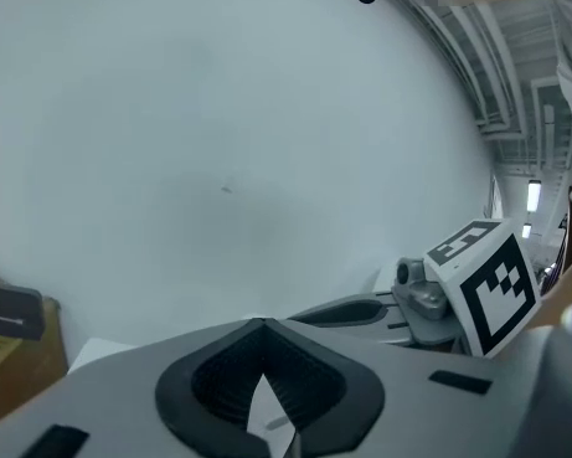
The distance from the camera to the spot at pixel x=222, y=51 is 14 inches.
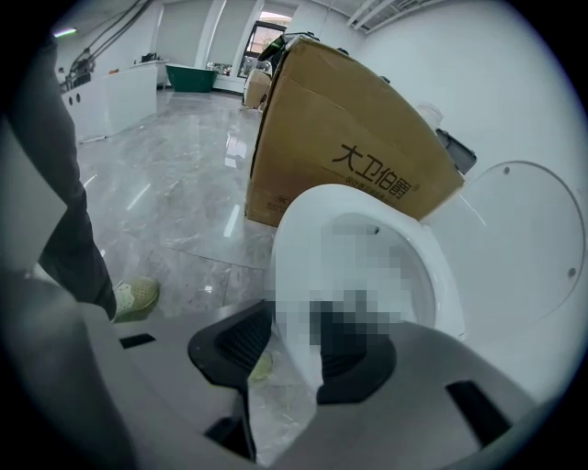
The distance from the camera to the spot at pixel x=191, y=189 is 24 inches.
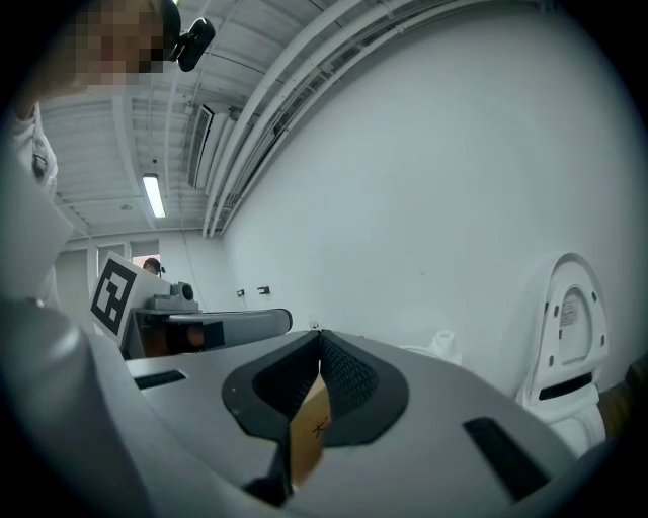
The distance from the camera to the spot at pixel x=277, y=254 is 64 inches.
